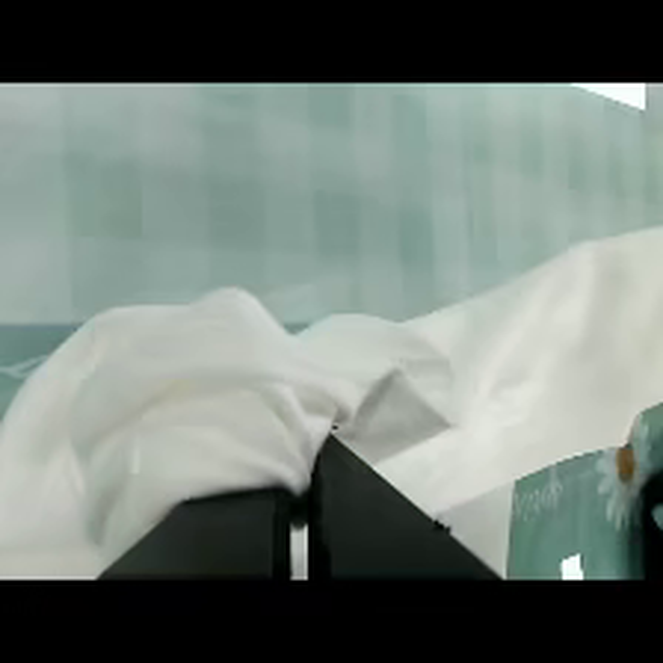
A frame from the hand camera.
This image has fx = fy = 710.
### Which is at less depth: the spot at pixel column 522, row 483 or the spot at pixel column 217, row 146? Tell me briefly.
Looks like the spot at pixel column 217, row 146.

### For this image, determine the depth of the spot at pixel column 90, row 173. No need to be exact. Tell me briefly.
348mm.

### Find the real distance, not the image one, between the spot at pixel column 241, row 241 and the spot at pixel column 90, row 173. No need to be exact. Tell me briefly.
I get 92mm.

### Estimate depth: the spot at pixel column 528, row 113. No need to be exact. Tell me briefly.
It's 610mm away.

### What's the camera depth reading for the spot at pixel column 590, row 158? No need to be exact. Tell me briefly.
676mm, roughly.

### The spot at pixel column 433, row 211 is how far from the camera? No need to be exact. Tell me briefly.
Roughly 517mm.

### What's the depth of the spot at pixel column 241, row 241 in this frame? No need to be exact. Tell me briefly.
I'd estimate 404mm.

### Estimate the real-world distance between the spot at pixel column 433, row 211 and the spot at pixel column 590, row 158. No need to be exact. Tell me briefly.
~251mm

